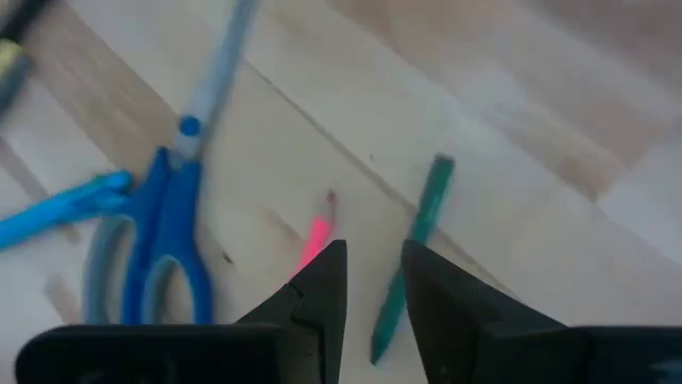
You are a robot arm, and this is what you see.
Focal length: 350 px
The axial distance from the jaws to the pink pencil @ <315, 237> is 3.9 centimeters.
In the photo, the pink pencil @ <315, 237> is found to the left of the gripper.
